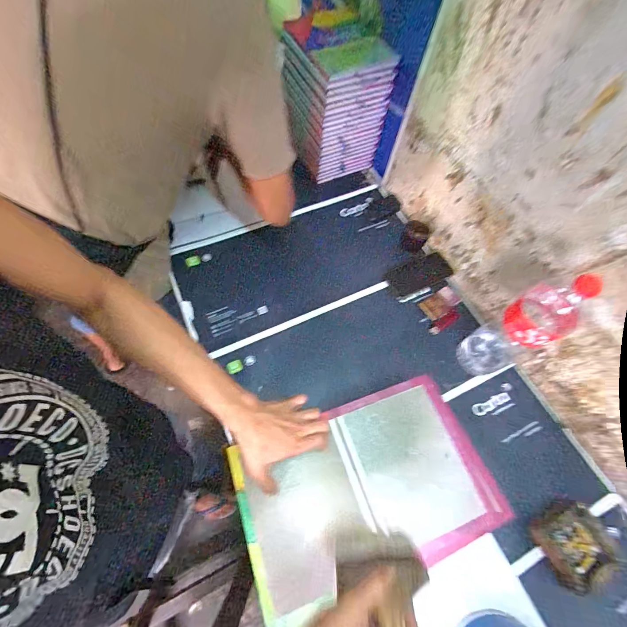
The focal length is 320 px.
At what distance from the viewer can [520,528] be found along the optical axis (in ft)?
1.931

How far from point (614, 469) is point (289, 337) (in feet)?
2.309

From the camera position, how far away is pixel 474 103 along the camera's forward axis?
0.631m

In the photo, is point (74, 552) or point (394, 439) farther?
point (394, 439)

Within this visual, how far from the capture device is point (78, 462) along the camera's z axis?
0.298 metres

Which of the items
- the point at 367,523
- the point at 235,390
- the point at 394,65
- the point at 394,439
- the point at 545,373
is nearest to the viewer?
the point at 235,390

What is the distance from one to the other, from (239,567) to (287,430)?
100.3 cm

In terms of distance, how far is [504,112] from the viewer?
604 mm

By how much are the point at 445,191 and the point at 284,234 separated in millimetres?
416

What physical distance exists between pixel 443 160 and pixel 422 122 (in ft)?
0.366

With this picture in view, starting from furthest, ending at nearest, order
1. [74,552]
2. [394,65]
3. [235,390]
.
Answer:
[394,65] > [235,390] > [74,552]

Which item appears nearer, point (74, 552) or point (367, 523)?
point (74, 552)

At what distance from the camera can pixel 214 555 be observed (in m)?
1.145

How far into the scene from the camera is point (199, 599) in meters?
1.035

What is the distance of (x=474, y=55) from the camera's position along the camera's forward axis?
63.2 centimetres

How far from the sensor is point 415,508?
496 millimetres

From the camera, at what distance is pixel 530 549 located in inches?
22.57

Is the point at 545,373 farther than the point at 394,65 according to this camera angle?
No

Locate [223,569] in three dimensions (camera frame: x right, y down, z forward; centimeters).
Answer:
(-31.1, 88.8, 111.2)

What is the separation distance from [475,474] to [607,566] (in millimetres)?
294

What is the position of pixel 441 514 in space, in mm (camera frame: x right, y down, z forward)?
(196, 308, 493)

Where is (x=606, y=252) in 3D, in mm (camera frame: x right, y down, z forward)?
(468, -97, 511)

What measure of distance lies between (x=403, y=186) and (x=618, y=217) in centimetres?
51.5
